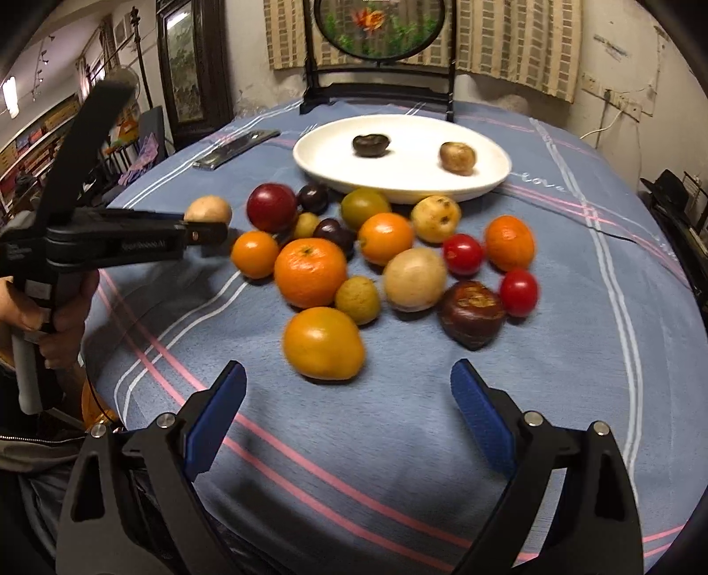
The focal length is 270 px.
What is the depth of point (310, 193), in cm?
22.8
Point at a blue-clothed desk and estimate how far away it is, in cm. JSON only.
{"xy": [575, 353], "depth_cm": 13.2}
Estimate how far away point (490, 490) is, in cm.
8.8
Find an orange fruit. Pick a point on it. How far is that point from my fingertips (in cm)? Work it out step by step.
Where the fingertips would meet: at (352, 363), depth ≈ 12.9 cm
Orange fruit: at (323, 344), depth ≈ 12.1 cm
Ahead = object depth − fingertip depth = 12.1 − 12.9 = -0.8 cm
Right of the fingertips ≈ -1.3 cm
Down from the fingertips ≈ -1.1 cm
Straight-line distance = √(ahead² + right² + down²) = √((-0.8)² + (-1.3)² + (-1.1)²) = 1.9 cm
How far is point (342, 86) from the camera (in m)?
0.533
